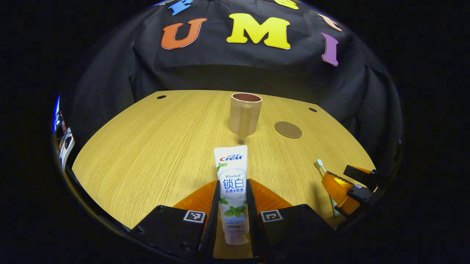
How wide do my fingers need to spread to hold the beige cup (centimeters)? 6.6
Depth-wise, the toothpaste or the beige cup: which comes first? toothpaste
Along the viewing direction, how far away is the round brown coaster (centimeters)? 31.9
